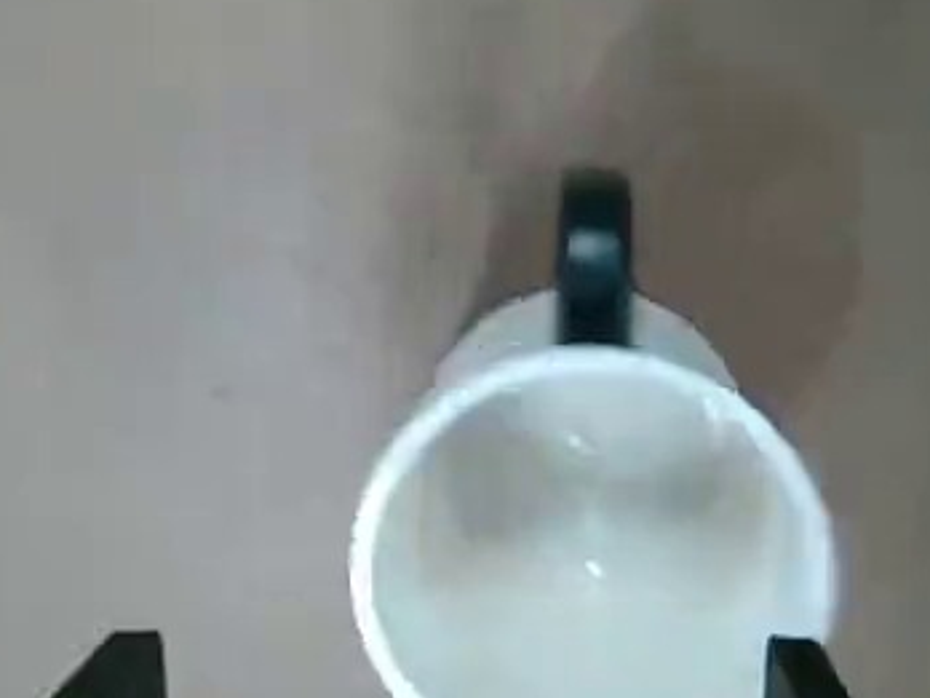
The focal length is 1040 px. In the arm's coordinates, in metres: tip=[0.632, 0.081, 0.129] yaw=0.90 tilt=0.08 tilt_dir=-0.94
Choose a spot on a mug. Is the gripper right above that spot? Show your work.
Mug: pixel (589, 530)
Spot straight below the gripper: (513, 408)
Error right in the image ~ 0.021 m
Error up in the image ~ -0.036 m
Image right, in the arm's axes = (cos(yaw), sin(yaw)) = (cos(0.90), sin(0.90)) = (0.622, 0.783)
Image up, in the arm's axes = (-sin(yaw), cos(yaw)) = (-0.783, 0.622)
Move = error right * image right + error up * image up = 0.021 * (0.622, 0.783) + (-0.036) * (-0.783, 0.622) = (0.041, -0.006) m
Goal = tip + move = (0.632, 0.081) + (0.041, -0.006) = (0.673, 0.075) m
Distance to move = sqrt(0.041**2 + (-0.006)**2) = 0.041 m
Lined up (within 0.02 m)? 0.041 >= 0.02, so no
